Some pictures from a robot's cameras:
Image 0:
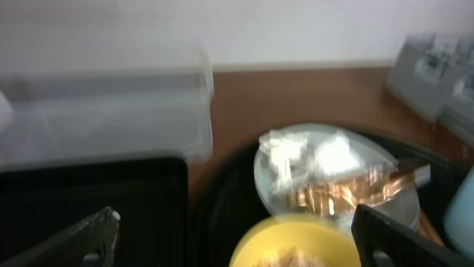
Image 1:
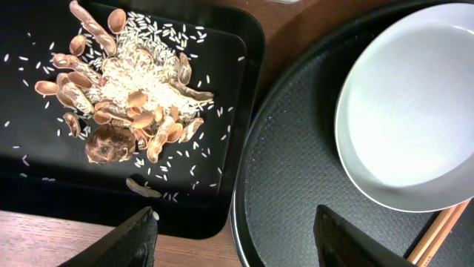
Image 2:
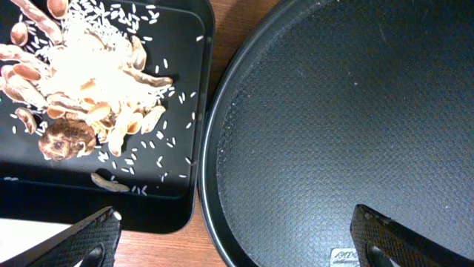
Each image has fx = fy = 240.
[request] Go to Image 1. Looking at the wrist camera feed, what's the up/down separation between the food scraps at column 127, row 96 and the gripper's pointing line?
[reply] Offset is 1.1 centimeters up.
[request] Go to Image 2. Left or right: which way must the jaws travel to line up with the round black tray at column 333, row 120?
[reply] That's right.
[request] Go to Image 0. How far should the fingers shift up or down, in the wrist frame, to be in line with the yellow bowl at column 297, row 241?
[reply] It's 10.9 centimeters down.
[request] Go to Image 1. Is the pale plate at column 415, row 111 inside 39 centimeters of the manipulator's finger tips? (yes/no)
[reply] yes
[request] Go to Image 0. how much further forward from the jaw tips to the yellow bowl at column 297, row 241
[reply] It's 8.1 centimeters.
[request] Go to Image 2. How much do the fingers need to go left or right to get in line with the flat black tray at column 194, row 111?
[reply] Looks like 3.7 centimeters left.
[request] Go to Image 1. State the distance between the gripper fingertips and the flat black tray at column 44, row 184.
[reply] Around 22.2 centimeters, I'd say.
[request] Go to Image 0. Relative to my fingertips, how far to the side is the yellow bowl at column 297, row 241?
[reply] Approximately 5.4 centimeters right.
